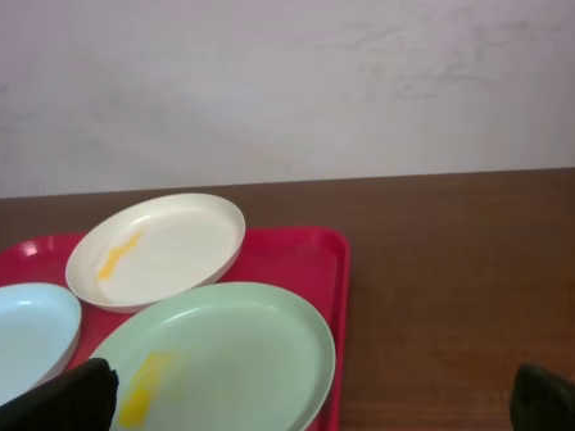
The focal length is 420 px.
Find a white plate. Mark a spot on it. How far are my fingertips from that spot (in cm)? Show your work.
Where the fingertips would meet: at (309, 382), depth ≈ 9.5 cm
White plate: at (162, 249), depth ≈ 46.7 cm
Forward = object depth - fingertip depth = 46.7 - 9.5 = 37.2 cm
Right of the fingertips ≈ -16.6 cm
Down from the fingertips ≈ -1.2 cm
Total distance = √(forward² + right² + down²) = √(37.2² + (-16.6)² + (-1.2)²) = 40.8 cm
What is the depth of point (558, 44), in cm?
51.3
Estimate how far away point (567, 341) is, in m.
0.314
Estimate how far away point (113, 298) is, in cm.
40.7
